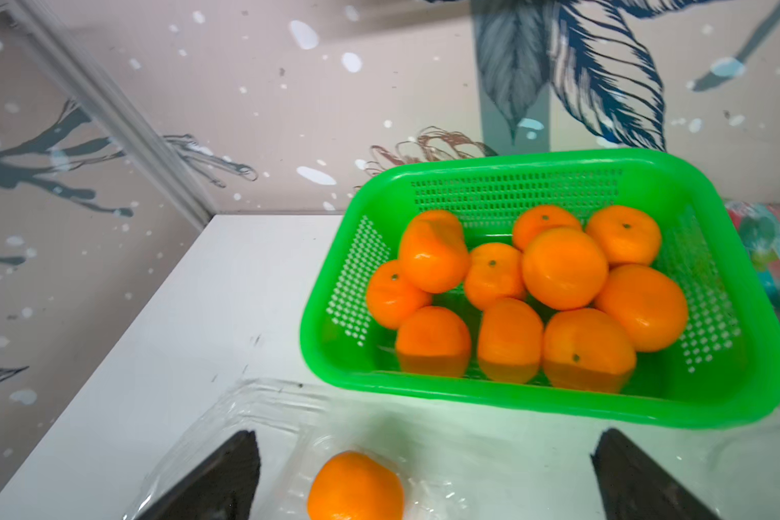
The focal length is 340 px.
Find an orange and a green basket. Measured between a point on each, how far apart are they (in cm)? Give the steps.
Orange: at (356, 496), depth ≈ 25.1 cm
Green basket: at (714, 381), depth ≈ 26.7 cm
Difference in the image plane ≈ 28.4 cm
Depth difference = 26.7 − 25.1 = 1.6 cm
Total distance = √(difference in the image plane² + depth difference²) = √(28.4² + 1.6²) = 28.4 cm
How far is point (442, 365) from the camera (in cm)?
31.4
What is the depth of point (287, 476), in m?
0.337
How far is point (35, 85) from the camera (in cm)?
45.6
